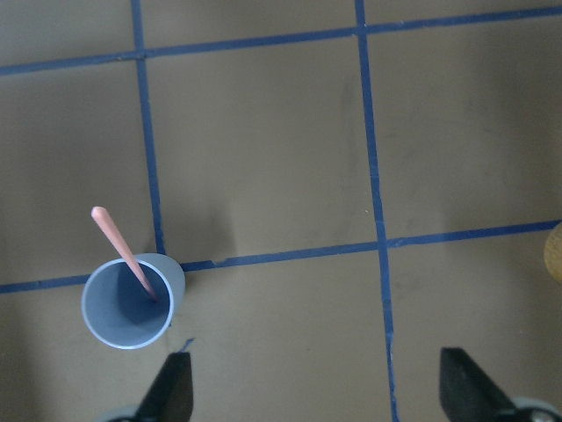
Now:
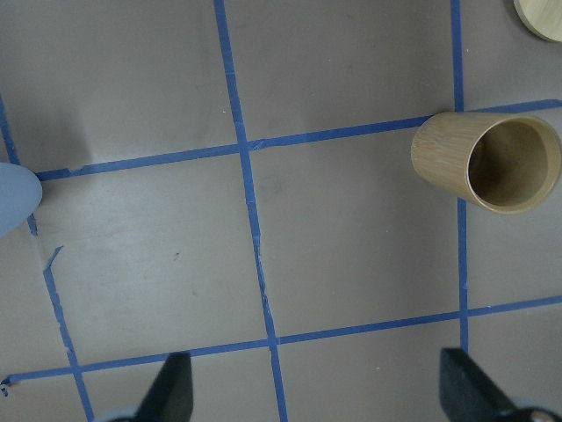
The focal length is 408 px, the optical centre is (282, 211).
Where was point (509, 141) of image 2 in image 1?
out of view
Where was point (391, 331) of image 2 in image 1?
hidden
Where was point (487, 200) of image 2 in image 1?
out of view
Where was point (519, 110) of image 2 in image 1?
out of view
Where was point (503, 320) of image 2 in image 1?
out of view
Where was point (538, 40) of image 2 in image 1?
out of view
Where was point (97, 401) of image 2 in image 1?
out of view
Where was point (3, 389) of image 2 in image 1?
out of view
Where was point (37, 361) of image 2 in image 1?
out of view
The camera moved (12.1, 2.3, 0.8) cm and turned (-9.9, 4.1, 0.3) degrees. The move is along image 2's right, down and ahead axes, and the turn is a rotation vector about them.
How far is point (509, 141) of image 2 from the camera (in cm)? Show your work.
Same point in image 1: out of view, so can't triangulate
Depth ≈ 37.5 cm
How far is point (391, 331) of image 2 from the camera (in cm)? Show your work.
Same point in image 1: hidden, so can't triangulate
Depth ≈ 50.6 cm
